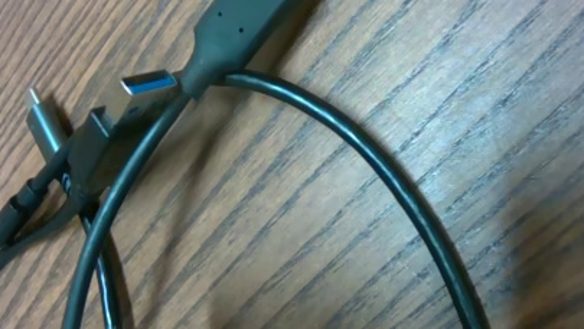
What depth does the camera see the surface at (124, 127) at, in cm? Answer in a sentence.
The surface at (124, 127) is at a depth of 10.9 cm.
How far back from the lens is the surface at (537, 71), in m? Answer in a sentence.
Seen from the camera, the surface at (537, 71) lies at a depth of 0.093 m.
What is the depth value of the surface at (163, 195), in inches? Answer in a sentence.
Relative to the camera, the surface at (163, 195) sits at a depth of 5.3 in.
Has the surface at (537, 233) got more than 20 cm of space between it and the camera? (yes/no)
No
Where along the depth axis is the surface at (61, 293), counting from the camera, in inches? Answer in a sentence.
The camera sees the surface at (61, 293) at a depth of 5.9 in.
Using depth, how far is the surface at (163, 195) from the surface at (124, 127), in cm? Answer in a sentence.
Measured in 3D, the distance from the surface at (163, 195) to the surface at (124, 127) is 3.0 cm.
